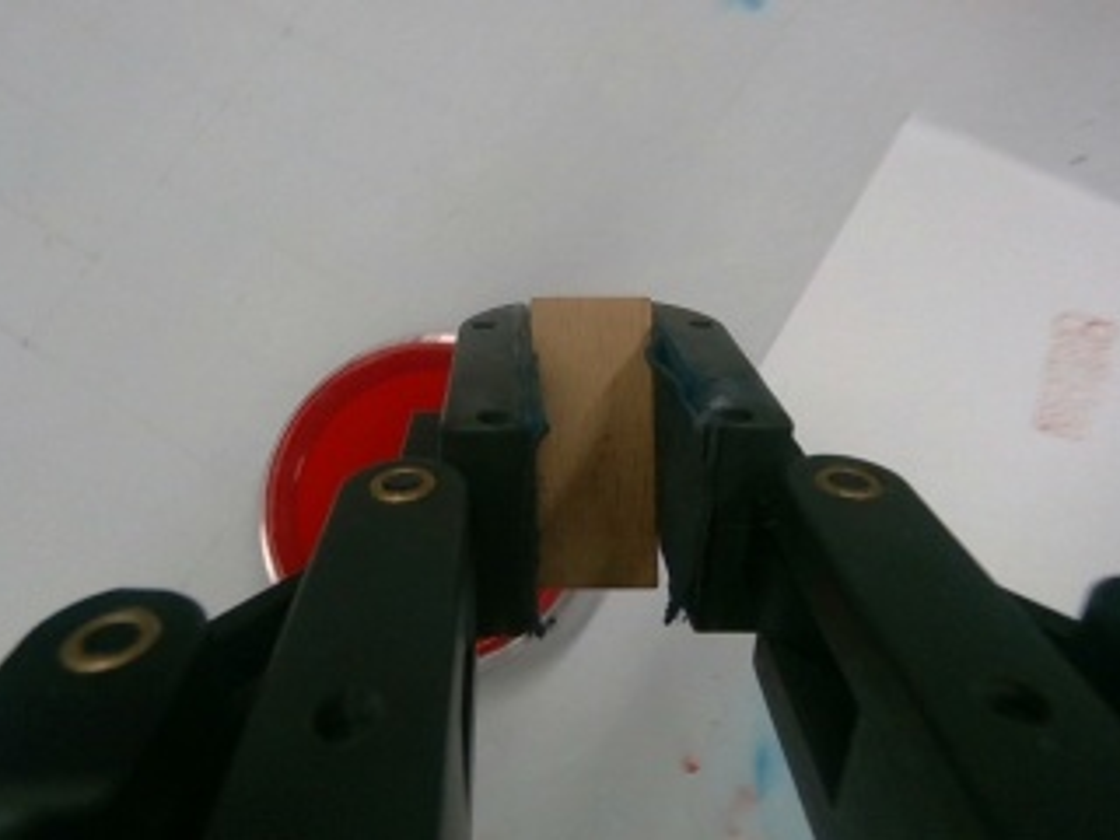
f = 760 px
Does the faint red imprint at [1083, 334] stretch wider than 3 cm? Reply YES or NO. NO
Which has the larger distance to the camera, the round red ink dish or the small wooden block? round red ink dish
